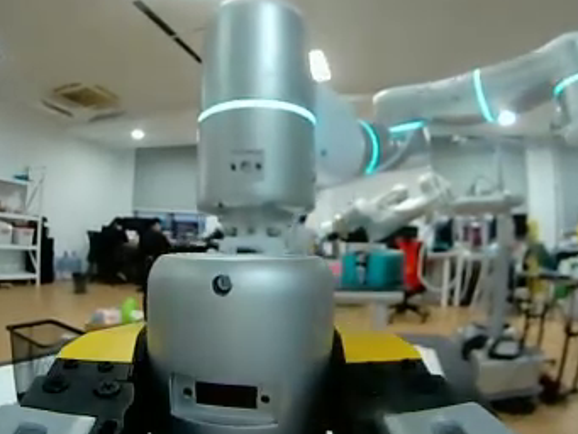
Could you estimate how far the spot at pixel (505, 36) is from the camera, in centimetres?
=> 246.3
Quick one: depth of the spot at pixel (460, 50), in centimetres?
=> 282.7
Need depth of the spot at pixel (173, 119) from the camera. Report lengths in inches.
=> 184.1
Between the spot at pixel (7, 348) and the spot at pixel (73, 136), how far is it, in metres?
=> 4.044
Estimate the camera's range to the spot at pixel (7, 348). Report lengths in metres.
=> 1.891
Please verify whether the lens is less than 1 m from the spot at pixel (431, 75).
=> no
